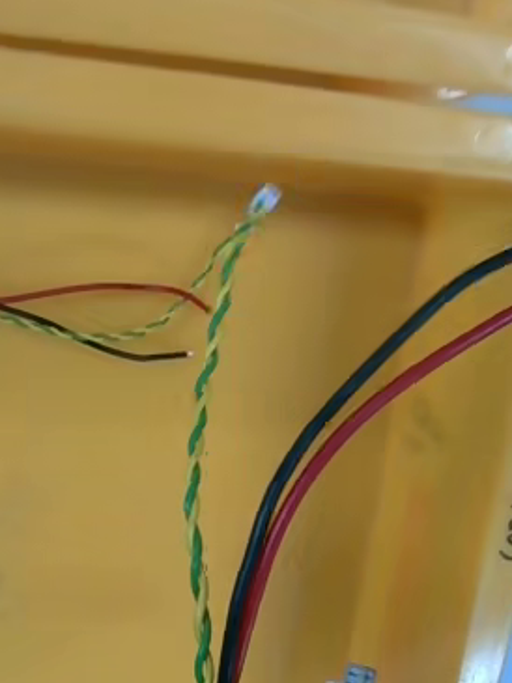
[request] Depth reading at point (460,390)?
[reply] The camera is separated from point (460,390) by 21.8 centimetres.
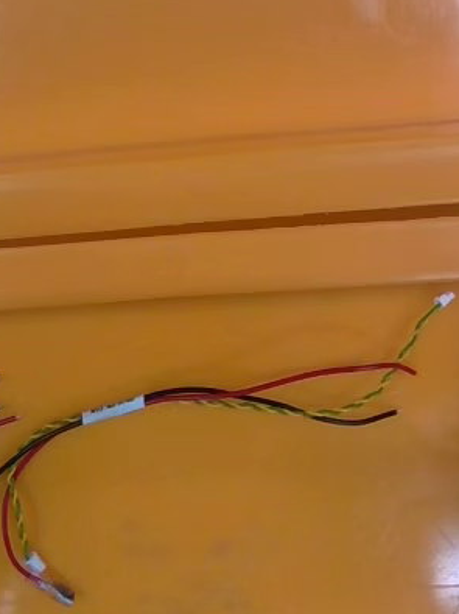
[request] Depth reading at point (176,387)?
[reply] The camera is separated from point (176,387) by 22.1 centimetres.
